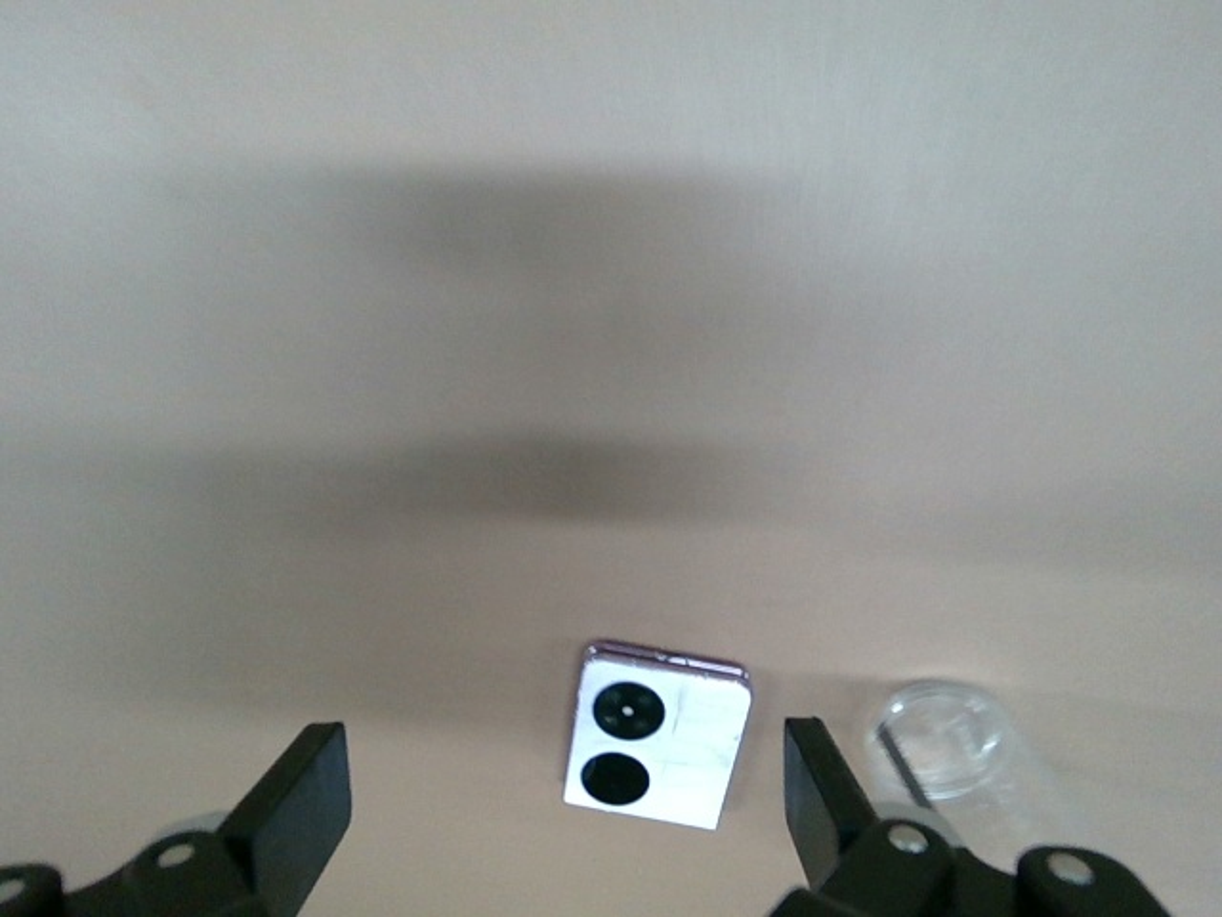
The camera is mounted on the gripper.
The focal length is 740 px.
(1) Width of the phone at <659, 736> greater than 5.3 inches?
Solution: No.
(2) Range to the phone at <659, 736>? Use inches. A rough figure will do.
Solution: 13
